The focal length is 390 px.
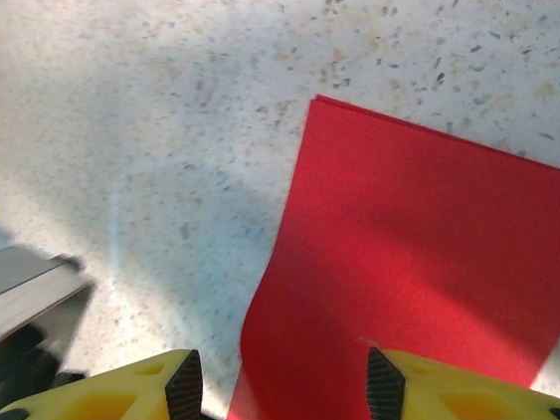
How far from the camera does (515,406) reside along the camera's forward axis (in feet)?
0.204

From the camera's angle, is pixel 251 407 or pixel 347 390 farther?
pixel 251 407

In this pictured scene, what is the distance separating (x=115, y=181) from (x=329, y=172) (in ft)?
0.549

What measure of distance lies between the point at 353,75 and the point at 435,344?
0.088 meters

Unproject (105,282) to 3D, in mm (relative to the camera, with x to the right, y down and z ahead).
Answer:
(-124, 51, 274)

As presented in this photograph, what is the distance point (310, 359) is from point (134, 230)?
0.143m

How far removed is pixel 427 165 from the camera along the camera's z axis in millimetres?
113

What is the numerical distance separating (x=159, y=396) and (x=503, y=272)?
88 mm

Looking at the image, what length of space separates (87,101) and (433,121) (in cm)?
24.4

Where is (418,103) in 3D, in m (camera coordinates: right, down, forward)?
(0.040, -0.031, 0.114)

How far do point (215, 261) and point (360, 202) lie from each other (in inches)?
3.34

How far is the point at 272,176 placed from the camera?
155 mm

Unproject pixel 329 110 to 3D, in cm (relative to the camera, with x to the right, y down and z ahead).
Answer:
(1.7, -3.4, 13.5)

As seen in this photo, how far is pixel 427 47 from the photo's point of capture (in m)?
0.111

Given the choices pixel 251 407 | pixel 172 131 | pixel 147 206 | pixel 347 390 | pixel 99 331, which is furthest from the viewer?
pixel 99 331

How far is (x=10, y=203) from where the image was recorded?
440mm

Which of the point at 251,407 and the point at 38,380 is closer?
the point at 38,380

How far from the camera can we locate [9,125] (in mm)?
415

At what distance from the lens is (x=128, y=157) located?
23.6 centimetres

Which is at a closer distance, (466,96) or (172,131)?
(466,96)

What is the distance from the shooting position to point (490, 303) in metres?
0.103

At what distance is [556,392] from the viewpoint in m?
0.094

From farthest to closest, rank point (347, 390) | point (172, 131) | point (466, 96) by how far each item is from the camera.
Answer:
point (172, 131), point (347, 390), point (466, 96)
